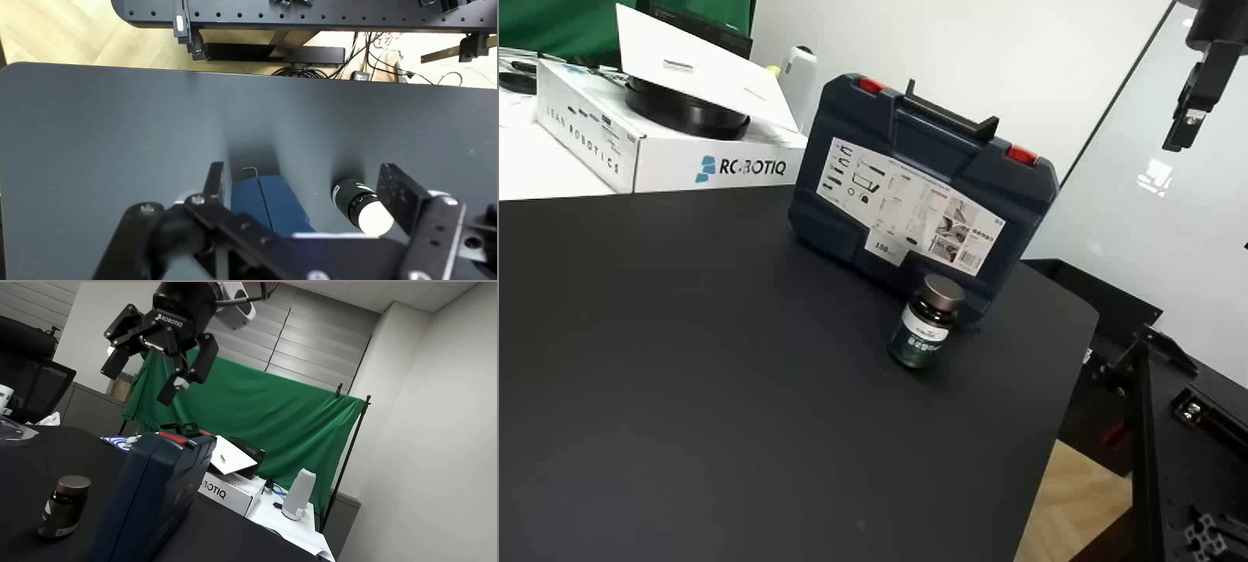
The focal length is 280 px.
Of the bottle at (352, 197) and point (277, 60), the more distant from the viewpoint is point (277, 60).
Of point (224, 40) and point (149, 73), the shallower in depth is point (149, 73).
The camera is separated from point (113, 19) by 120.9 cm.
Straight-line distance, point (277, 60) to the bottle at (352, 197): 91.7 cm.
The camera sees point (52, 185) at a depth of 51.8 cm.
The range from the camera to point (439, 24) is 49.5 cm.
